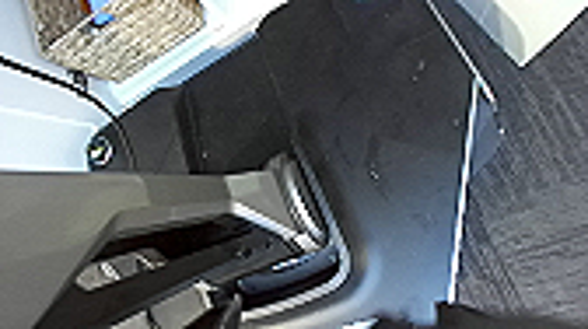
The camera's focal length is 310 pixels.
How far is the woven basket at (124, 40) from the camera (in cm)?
69.3
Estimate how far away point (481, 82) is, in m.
0.36
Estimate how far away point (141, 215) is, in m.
0.18
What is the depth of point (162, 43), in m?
0.75
